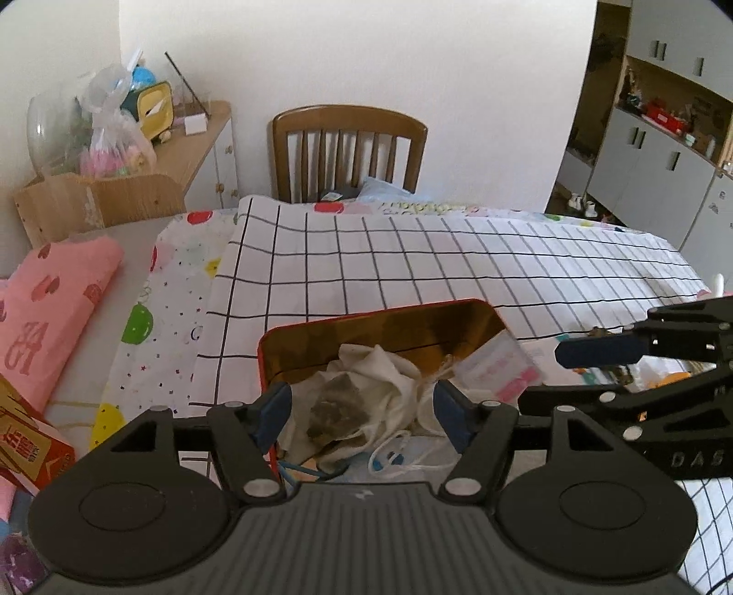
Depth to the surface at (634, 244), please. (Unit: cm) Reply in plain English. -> About 51.4 cm.
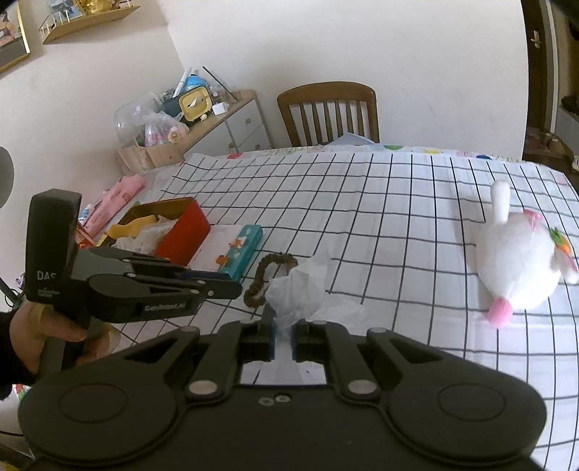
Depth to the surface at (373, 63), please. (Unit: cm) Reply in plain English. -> About 86.7 cm.
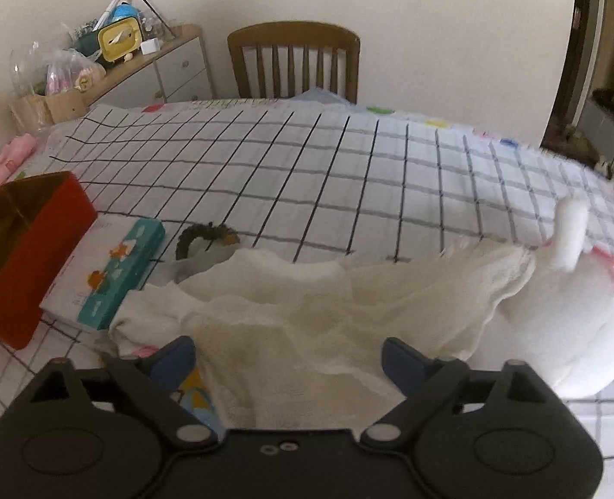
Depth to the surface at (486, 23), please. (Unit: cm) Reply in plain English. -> About 70.4 cm.
